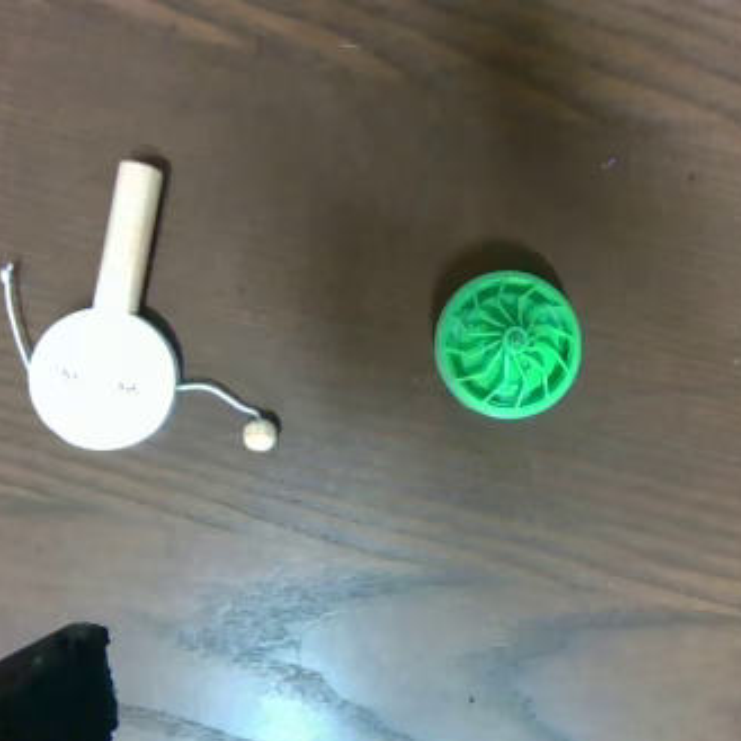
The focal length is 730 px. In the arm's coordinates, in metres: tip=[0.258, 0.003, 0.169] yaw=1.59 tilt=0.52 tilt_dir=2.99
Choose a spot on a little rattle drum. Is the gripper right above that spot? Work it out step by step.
Little rattle drum: at (102, 368)
Where the gripper would land: (402, 524)
Gap right in the image ≈ -0.107 m
Gap up in the image ≈ 0.056 m
Image right, in the arm's axes = (cos(yaw), sin(yaw)) = (cos(1.59), sin(1.59)) = (-0.019, 1.000)
Image up, in the arm's axes = (-sin(yaw), cos(yaw)) = (-1.000, -0.019)
Move = gap right × image right + gap up × image up = -0.107 × (-0.019, 1.000) + 0.056 × (-1.000, -0.019) = (-0.054, -0.108) m
Target = tip + move = (0.258, 0.003) + (-0.054, -0.108) = (0.204, -0.105) m
Distance to move = √((-0.054)² + (-0.108)²) = 0.121 m
Lined up (within 0.02 m)? 0.121 ≥ 0.02, so no
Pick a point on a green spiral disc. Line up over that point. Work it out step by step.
Green spiral disc: at (507, 329)
Where the gripper would land: (402, 524)
Gap right in the image ≈ 0.034 m
Gap up in the image ≈ 0.069 m
Image right, in the arm's axes = (cos(yaw), sin(yaw)) = (cos(1.59), sin(1.59)) = (-0.019, 1.000)
Image up, in the arm's axes = (-sin(yaw), cos(yaw)) = (-1.000, -0.019)
Move = gap right × image right + gap up × image up = 0.034 × (-0.019, 1.000) + 0.069 × (-1.000, -0.019) = (-0.070, 0.033) m
Target = tip + move = (0.258, 0.003) + (-0.070, 0.033) = (0.188, 0.036) m
Distance to move = √((-0.070)² + 0.033²) = 0.077 m
Lined up to begin with (within 0.02 m)? 0.077 ≥ 0.02, so no
